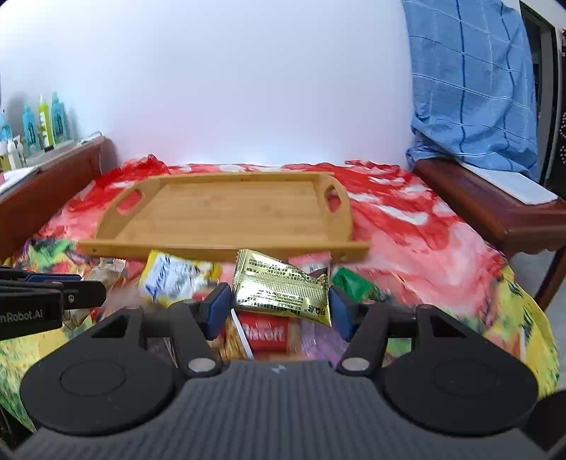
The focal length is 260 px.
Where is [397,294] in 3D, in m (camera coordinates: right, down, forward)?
(0.124, 0.073, 0.251)

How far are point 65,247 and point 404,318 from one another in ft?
1.553

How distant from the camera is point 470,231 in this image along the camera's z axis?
366mm

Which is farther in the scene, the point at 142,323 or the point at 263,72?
the point at 263,72

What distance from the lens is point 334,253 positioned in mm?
285

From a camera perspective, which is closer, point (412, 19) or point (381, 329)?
point (381, 329)

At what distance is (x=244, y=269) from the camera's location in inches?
6.04

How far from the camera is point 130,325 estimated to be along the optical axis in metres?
0.069

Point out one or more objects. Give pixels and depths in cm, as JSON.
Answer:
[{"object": "blue checked cloth", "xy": [471, 88], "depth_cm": 52.0}, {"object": "wooden bench", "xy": [495, 209], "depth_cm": 37.2}, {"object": "red Biscoff packet", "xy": [265, 331], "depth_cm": 21.8}, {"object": "yellow packet", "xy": [173, 278], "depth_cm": 25.7}, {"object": "gold foil packet", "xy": [281, 288], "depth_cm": 14.4}, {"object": "green wrapper", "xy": [352, 283], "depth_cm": 24.5}]

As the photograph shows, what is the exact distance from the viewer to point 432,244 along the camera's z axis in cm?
33.5

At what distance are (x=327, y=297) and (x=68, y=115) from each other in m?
1.039

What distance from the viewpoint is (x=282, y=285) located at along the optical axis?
0.146 metres

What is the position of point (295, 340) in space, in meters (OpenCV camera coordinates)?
(0.014, 0.100, 0.213)

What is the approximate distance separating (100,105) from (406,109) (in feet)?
3.134

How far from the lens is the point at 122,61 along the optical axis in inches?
23.17

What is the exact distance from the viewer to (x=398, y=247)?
324 millimetres

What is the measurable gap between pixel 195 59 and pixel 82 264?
23.82 inches

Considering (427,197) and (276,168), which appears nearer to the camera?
(427,197)
